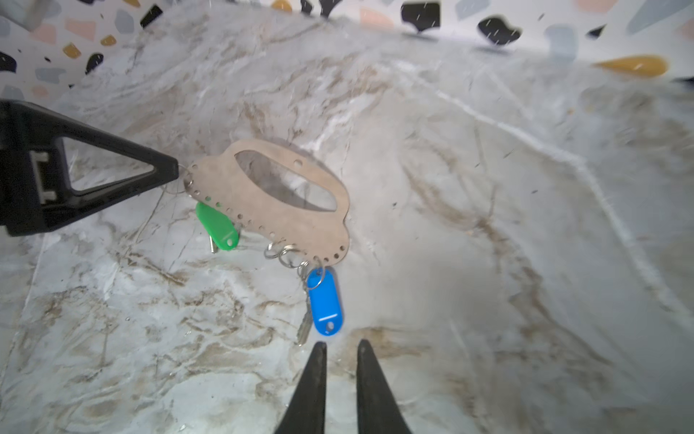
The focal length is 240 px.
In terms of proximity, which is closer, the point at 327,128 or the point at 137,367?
the point at 137,367

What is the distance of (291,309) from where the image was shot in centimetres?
19.7

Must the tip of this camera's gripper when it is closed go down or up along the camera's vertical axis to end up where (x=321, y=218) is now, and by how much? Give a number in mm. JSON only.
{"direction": "up", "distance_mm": 47}

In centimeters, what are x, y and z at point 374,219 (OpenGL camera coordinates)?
(3.0, -0.4, -21.8)

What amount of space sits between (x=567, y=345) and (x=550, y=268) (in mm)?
48

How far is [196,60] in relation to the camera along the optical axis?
1.245 feet

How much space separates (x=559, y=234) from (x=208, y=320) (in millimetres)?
289

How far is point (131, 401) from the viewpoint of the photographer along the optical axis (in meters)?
0.187

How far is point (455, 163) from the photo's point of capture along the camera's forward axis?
0.748 ft

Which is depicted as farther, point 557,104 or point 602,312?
point 557,104

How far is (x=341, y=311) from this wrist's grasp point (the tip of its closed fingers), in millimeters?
94

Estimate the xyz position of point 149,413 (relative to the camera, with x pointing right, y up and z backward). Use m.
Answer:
(-0.143, -0.139, -0.181)

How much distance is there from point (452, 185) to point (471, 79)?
0.136 m

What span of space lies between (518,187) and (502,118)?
7.5cm

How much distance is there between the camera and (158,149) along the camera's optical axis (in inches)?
12.06

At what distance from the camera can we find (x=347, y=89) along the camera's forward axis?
11.66 inches

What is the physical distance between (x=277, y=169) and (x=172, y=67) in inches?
11.43

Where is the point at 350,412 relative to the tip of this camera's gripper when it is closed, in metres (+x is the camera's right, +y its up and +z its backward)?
(0.007, -0.073, -0.068)

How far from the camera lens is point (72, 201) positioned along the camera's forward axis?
15.0 centimetres

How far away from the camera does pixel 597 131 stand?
0.219 m

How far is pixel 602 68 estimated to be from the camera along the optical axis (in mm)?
260

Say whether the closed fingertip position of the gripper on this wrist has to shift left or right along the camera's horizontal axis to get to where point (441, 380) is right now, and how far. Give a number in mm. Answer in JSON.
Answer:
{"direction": "right", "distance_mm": 68}

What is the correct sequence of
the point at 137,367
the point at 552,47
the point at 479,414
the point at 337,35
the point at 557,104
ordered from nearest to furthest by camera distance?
the point at 479,414
the point at 137,367
the point at 557,104
the point at 552,47
the point at 337,35

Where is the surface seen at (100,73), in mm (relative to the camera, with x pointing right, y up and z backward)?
(-410, 225, -414)

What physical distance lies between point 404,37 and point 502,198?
0.250 m

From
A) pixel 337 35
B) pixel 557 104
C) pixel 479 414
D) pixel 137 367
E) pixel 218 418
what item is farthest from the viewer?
pixel 337 35

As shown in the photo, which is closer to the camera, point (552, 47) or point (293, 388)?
point (293, 388)
